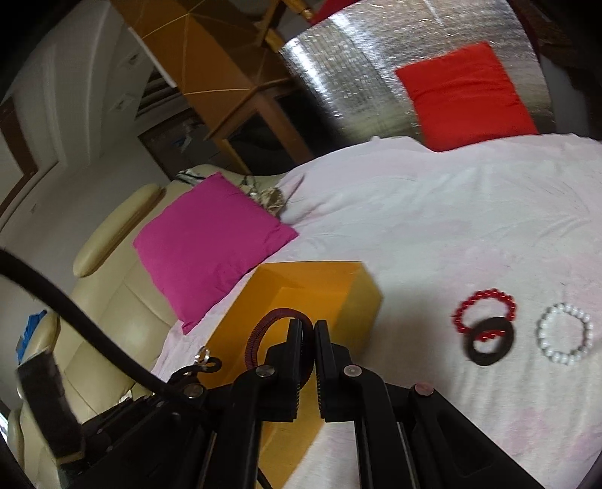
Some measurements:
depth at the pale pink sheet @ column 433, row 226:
30.5 cm.
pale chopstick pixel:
Not in the image.
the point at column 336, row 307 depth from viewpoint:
30.0 cm.
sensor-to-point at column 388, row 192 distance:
47.3 cm.
